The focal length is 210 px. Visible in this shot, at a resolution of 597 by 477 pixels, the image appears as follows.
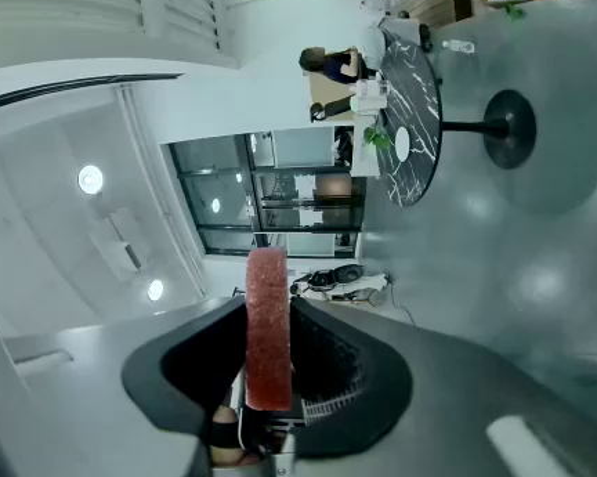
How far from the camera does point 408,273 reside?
247.2 cm

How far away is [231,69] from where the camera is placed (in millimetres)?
2598

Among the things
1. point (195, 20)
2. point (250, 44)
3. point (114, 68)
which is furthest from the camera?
point (250, 44)

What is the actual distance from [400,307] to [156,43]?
13.075ft

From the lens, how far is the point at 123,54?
798mm

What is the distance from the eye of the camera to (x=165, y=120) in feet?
11.138

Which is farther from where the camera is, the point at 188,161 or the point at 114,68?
the point at 188,161

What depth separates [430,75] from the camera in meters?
0.526

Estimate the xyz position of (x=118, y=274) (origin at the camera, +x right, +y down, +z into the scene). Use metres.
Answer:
(-3.941, 0.984, 3.740)

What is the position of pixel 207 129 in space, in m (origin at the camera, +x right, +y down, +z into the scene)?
(-1.796, -2.137, 3.522)

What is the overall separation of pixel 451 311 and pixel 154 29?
3.602m

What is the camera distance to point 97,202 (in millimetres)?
3416

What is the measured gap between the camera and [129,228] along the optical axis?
3.928m

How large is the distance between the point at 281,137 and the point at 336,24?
7.755 feet

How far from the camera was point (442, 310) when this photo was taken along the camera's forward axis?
1701 mm

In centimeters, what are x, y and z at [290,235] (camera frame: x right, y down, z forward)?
(-20.4, -7.0, 570.5)

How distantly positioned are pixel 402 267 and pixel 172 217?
5.232 m

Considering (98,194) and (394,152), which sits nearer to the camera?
(394,152)

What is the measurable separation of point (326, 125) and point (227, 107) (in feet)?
6.291

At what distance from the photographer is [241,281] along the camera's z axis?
6.629 meters

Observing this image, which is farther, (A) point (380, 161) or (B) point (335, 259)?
(B) point (335, 259)

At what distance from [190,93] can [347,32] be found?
3095 millimetres

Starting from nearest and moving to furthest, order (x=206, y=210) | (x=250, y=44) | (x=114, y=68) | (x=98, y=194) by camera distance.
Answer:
(x=114, y=68) < (x=250, y=44) < (x=98, y=194) < (x=206, y=210)
